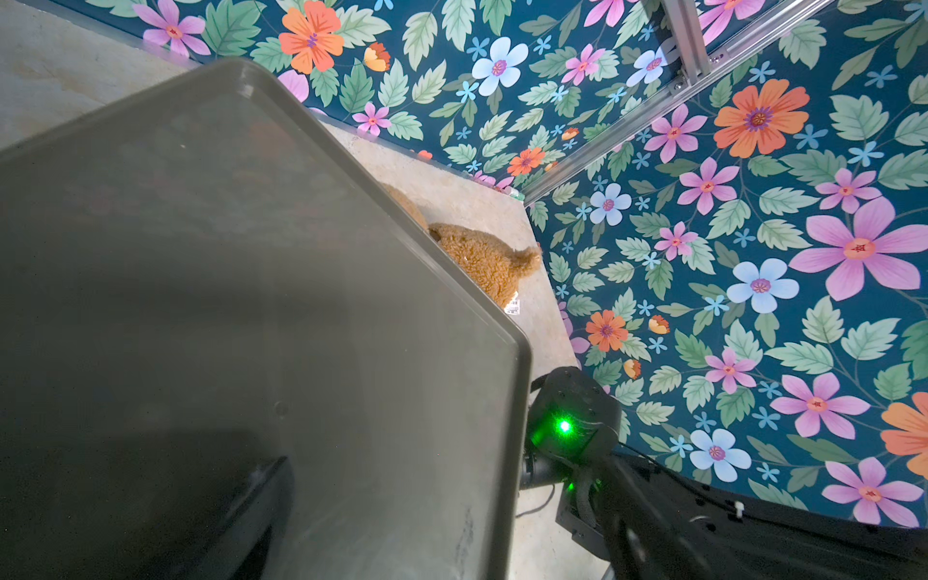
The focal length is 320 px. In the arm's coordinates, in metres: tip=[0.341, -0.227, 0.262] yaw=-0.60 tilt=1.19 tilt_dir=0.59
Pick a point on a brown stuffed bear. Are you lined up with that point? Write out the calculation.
Brown stuffed bear: pixel (491, 262)
Spot straight below the gripper: (373, 484)
Gap right in the picture ≈ 0.165 m
Gap up in the picture ≈ 0.221 m
Picture right, in the arm's axes = (cos(yaw), sin(yaw)) = (cos(-0.60), sin(-0.60)) = (0.825, -0.565)
Picture up, in the arm's axes = (-sin(yaw), cos(yaw)) = (0.565, 0.825)
Move = gap right × picture right + gap up × picture up = 0.165 × (0.825, -0.565) + 0.221 × (0.565, 0.825) = (0.261, 0.089) m
Goal = tip + move = (0.341, -0.227) + (0.261, 0.089) = (0.602, -0.138) m
Distance to move = √(0.261² + 0.089²) = 0.276 m
Lined up (within 0.02 m)? 0.276 ≥ 0.02, so no
